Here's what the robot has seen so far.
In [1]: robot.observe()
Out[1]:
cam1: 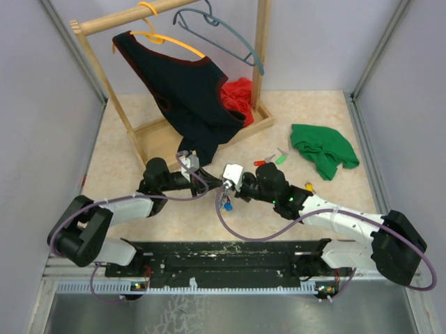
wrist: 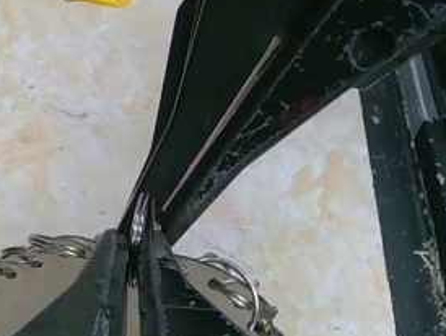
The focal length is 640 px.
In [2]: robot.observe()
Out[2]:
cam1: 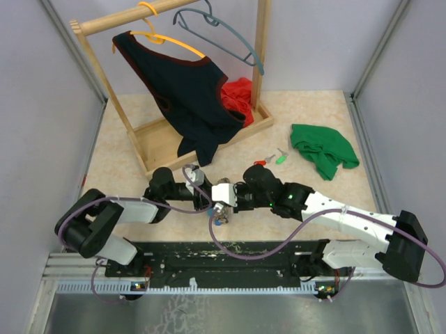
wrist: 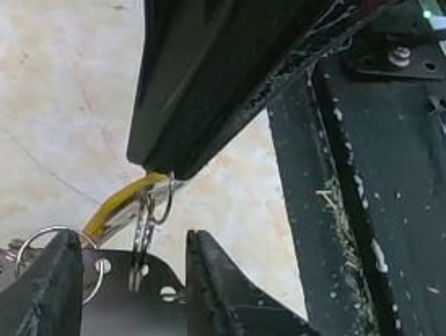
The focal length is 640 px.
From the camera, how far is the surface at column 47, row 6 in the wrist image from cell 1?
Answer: 44.2 cm from the camera.
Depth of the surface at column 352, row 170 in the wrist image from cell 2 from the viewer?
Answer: Its depth is about 35.9 cm.
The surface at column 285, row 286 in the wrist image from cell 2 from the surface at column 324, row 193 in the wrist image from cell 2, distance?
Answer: I'd say 8.0 cm.
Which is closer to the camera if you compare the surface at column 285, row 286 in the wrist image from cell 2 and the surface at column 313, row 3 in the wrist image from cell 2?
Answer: The closer one is the surface at column 313, row 3 in the wrist image from cell 2.
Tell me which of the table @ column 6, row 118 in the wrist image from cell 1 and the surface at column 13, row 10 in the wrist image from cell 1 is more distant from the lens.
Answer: The surface at column 13, row 10 in the wrist image from cell 1 is the more distant one.
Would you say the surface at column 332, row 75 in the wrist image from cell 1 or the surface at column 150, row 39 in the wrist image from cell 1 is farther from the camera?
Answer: The surface at column 150, row 39 in the wrist image from cell 1 is the more distant one.
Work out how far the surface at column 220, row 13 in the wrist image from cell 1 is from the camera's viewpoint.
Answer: The surface at column 220, row 13 in the wrist image from cell 1 sits about 13.4 cm away.
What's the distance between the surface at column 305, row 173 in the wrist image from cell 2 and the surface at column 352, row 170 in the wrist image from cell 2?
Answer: Somewhere around 2.7 cm.
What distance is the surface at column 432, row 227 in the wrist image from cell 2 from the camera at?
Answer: It's roughly 34.3 cm from the lens.
